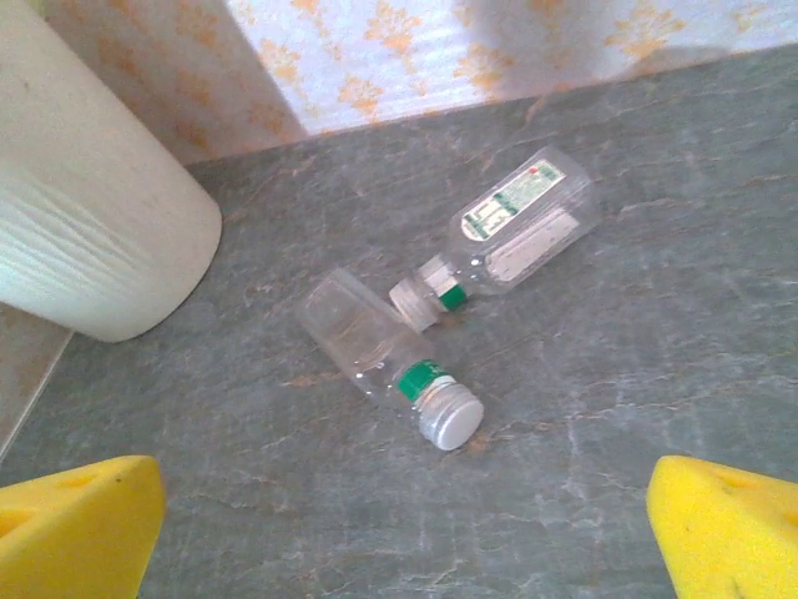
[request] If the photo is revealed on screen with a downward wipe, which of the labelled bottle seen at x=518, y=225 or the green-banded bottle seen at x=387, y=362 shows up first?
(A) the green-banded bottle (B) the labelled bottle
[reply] (B) the labelled bottle
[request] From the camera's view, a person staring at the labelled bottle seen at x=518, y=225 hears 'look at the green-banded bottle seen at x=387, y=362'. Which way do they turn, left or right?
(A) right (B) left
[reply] (B) left
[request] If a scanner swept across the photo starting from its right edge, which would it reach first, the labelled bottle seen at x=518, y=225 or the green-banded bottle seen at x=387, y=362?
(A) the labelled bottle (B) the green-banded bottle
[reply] (A) the labelled bottle
